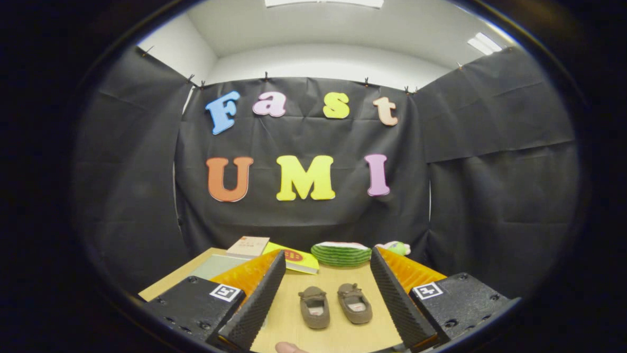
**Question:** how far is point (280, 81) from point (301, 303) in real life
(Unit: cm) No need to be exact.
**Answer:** Around 155 cm

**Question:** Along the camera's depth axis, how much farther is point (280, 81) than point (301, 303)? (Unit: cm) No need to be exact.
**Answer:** Around 76 cm

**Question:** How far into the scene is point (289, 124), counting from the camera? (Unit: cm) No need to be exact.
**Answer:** Around 112 cm

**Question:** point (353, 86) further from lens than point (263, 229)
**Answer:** Yes

